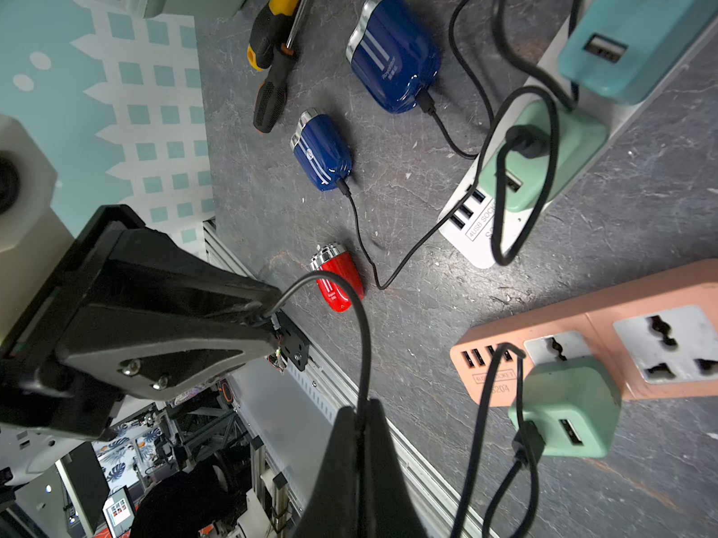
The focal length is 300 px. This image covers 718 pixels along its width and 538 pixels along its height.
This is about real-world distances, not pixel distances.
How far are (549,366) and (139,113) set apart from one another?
0.690m

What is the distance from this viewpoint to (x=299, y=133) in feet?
0.982

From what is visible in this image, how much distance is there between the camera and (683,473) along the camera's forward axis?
0.186 meters

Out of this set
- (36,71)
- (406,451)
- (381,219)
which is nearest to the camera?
(381,219)

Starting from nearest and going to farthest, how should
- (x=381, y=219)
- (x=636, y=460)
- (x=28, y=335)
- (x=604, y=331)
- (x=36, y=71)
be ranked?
(x=28, y=335) < (x=604, y=331) < (x=636, y=460) < (x=381, y=219) < (x=36, y=71)

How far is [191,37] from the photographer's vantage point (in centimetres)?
52.8

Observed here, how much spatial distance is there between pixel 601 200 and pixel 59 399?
11.20 inches

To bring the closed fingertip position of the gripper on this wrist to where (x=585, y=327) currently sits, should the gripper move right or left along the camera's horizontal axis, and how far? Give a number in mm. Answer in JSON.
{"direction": "right", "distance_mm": 129}

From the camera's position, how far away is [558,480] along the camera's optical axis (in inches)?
9.67

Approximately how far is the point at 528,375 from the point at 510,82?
17.2 centimetres

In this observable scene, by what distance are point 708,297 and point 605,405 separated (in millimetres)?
64

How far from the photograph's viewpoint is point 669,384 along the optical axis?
0.508ft

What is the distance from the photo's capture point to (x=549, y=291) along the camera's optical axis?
0.210 metres

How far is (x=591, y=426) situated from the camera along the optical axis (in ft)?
0.472

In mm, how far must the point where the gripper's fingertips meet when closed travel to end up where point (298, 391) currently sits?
506

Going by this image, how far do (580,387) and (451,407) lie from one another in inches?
6.53

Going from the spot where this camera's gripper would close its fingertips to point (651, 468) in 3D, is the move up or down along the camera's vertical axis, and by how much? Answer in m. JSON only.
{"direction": "down", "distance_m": 0.071}

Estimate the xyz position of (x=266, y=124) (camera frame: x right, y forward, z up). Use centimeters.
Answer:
(-11.2, 35.8, 16.3)

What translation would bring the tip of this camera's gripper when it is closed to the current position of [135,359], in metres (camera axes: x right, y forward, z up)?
(-0.107, 0.048, 0.008)

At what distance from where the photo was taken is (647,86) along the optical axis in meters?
0.113

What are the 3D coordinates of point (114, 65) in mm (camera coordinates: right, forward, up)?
(-399, 476, 309)

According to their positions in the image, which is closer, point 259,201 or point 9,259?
point 9,259

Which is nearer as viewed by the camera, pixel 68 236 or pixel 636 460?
pixel 68 236

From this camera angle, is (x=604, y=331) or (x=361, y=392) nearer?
(x=361, y=392)

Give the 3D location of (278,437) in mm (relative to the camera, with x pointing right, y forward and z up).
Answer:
(-194, 730, -376)

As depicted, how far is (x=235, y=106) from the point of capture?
44.1cm

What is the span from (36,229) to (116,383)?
0.244 ft
